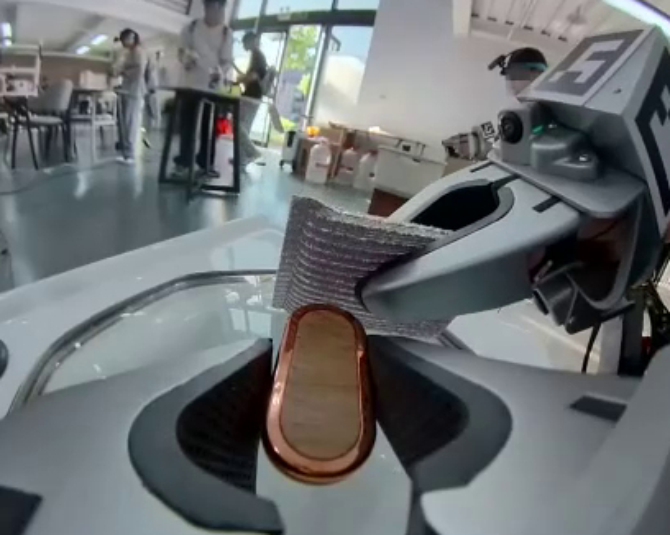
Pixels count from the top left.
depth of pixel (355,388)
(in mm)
107mm
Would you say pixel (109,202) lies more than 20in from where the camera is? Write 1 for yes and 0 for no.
1
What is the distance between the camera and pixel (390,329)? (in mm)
143mm
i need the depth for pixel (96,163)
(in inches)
64.2in
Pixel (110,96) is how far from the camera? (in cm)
156.5cm
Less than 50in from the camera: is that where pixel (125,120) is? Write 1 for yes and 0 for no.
0
